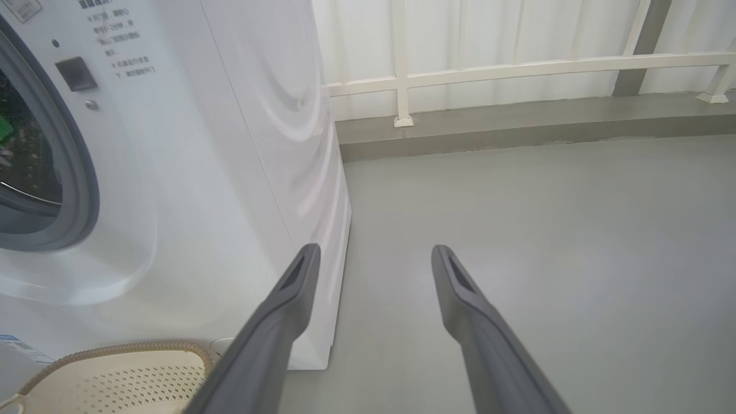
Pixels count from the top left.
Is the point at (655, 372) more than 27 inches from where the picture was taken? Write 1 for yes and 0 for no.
0
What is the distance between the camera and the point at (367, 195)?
Approximately 34.4 inches.
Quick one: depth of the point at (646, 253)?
Maybe 22.6 inches.
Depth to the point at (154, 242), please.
I'd estimate 11.0 inches.
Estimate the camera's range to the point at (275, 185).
Its depth is about 11.9 inches.
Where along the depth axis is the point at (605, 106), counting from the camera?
The depth is 39.8 inches.
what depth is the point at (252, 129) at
That's 10.3 inches.
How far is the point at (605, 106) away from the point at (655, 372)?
Estimated: 40.0 inches.
